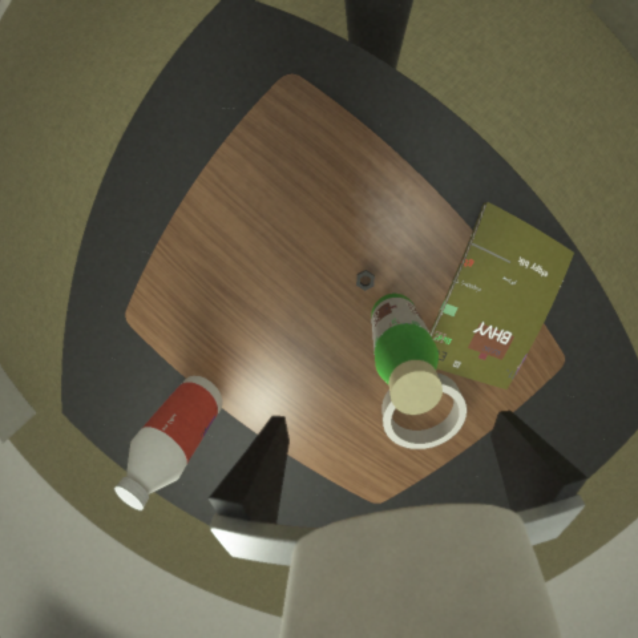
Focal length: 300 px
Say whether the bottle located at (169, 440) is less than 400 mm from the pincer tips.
yes
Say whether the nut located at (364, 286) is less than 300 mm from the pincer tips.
yes
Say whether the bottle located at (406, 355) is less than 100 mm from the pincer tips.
yes
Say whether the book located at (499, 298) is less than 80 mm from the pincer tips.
no
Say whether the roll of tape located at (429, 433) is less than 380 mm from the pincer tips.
yes
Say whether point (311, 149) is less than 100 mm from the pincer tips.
no
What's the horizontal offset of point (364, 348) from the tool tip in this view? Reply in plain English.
The arm's lateral step to align the jaws with point (364, 348) is 11 mm left.
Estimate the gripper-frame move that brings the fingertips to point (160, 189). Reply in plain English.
To touch point (160, 189), the robot must shift its gripper 228 mm left, 127 mm up and 178 mm forward.
